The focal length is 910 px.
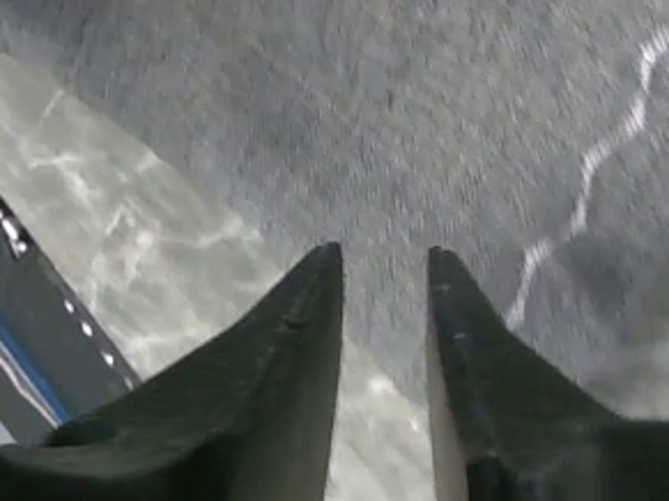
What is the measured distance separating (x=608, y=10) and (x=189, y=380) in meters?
0.103

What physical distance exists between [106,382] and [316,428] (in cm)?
25.5

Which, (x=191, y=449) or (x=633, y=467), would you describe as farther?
(x=191, y=449)

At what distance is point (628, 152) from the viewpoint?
0.534 ft

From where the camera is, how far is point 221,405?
86 mm

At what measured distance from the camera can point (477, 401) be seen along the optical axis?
8.5 cm

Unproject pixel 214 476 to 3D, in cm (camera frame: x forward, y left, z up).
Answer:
(6.3, 0.8, -1.5)

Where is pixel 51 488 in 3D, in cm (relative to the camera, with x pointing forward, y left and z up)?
(4.3, 1.3, -1.1)

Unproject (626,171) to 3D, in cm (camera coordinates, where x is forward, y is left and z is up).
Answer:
(16.4, -5.4, 1.5)

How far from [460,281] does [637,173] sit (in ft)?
0.192

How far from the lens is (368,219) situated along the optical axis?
21.3cm

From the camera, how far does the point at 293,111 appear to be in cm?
21.7

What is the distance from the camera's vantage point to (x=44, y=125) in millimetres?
306

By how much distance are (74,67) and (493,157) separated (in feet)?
0.457

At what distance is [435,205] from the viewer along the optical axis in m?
0.197

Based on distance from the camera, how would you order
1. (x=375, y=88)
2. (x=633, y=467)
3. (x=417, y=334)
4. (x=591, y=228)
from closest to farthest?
(x=633, y=467)
(x=591, y=228)
(x=375, y=88)
(x=417, y=334)

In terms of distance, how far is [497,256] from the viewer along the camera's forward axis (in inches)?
7.54

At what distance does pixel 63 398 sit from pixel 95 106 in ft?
0.515

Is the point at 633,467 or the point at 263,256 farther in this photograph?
the point at 263,256

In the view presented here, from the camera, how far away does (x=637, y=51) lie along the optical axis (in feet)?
0.502

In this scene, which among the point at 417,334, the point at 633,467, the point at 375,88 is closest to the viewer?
the point at 633,467

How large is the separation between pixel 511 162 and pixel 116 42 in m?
0.123

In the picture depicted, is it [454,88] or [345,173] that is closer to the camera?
[454,88]
